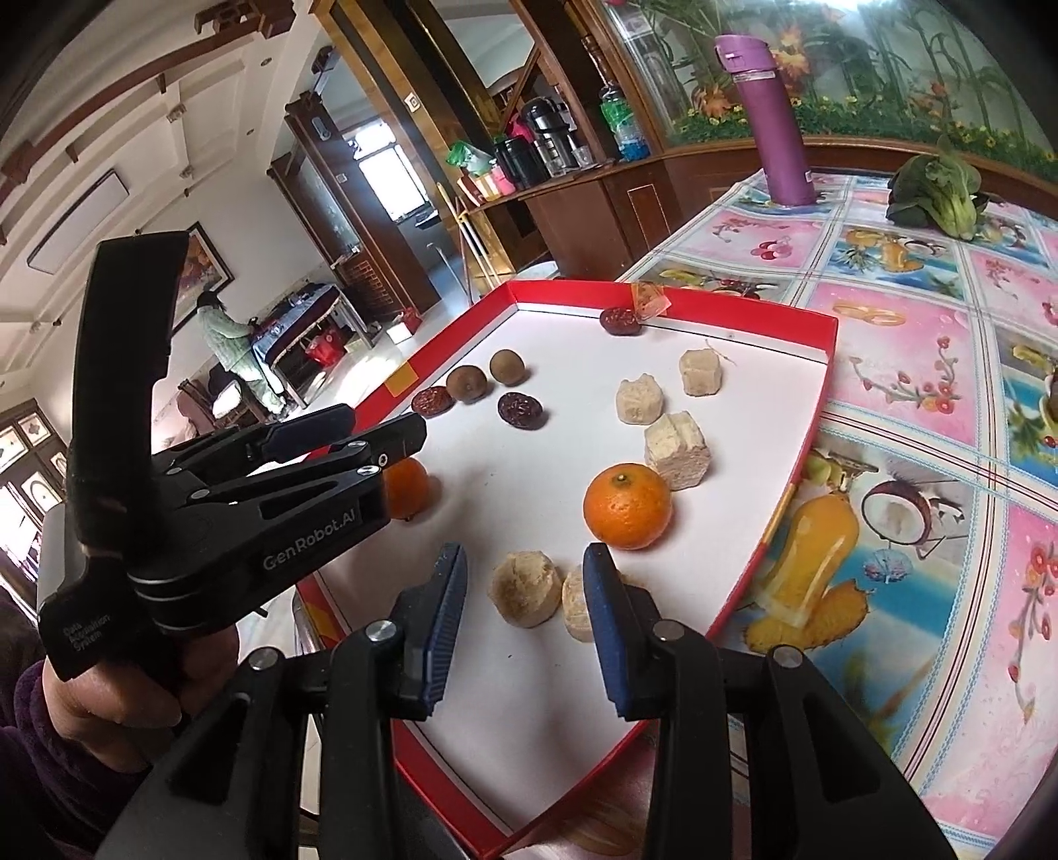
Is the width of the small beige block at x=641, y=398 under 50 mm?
yes
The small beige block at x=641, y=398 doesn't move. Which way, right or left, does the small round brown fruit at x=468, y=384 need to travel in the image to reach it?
right
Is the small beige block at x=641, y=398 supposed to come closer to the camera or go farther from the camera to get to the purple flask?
farther
